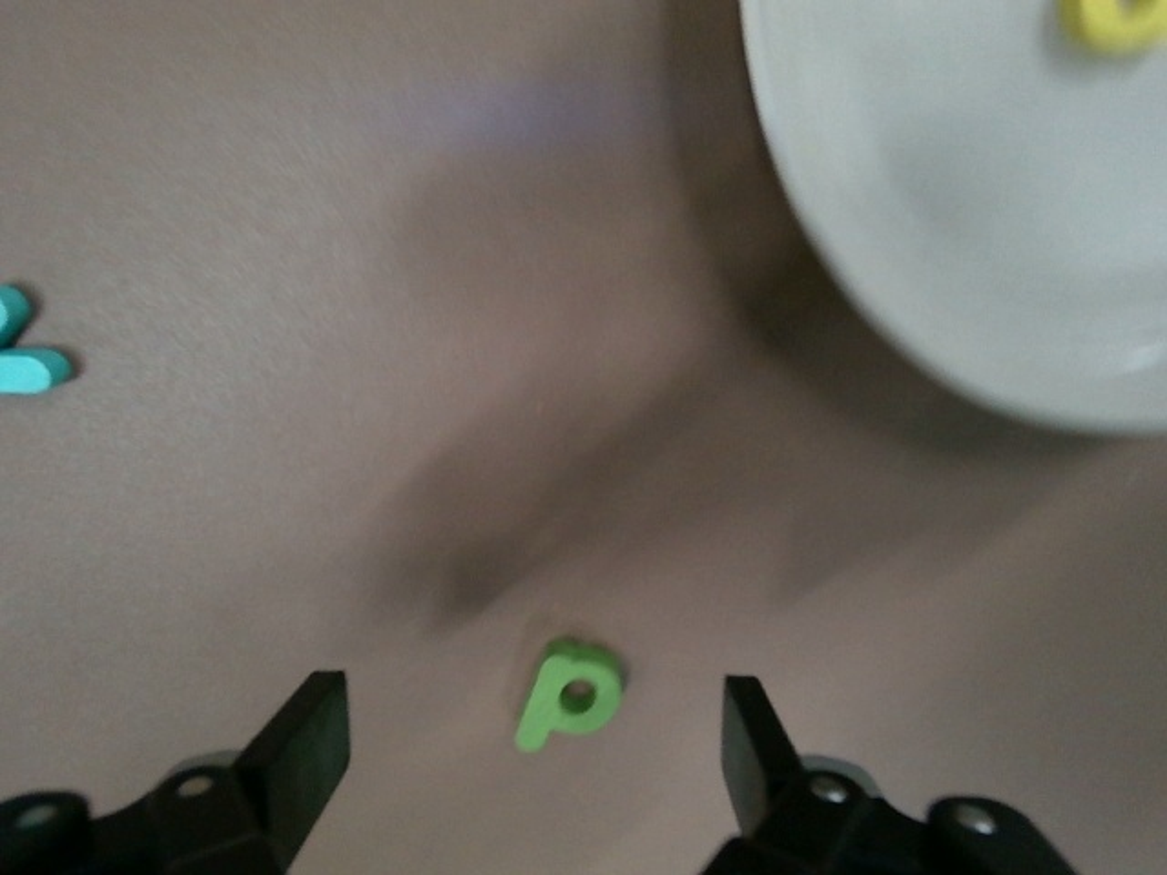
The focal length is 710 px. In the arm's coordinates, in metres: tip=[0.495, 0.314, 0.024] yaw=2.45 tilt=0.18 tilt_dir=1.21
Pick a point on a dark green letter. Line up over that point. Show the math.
Dark green letter: at (573, 689)
Spot straight below the gripper: (540, 627)
Gap right in the picture ≈ 0.009 m
Gap up in the picture ≈ -0.020 m
Picture right, in the arm's axes = (cos(yaw), sin(yaw)) = (cos(2.45), sin(2.45)) = (-0.770, 0.638)
Picture up, in the arm's axes = (-sin(yaw), cos(yaw)) = (-0.638, -0.770)
Move = gap right · picture right + gap up · picture up = 0.009 · (-0.770, 0.638) + (-0.020) · (-0.638, -0.770) = (0.006, 0.021) m
Target = tip + move = (0.495, 0.314) + (0.006, 0.021) = (0.501, 0.335) m
Length of the move = √(0.006² + 0.021²) = 0.022 m
Lined up before moving (within 0.02 m)? 0.022 ≥ 0.02, so no
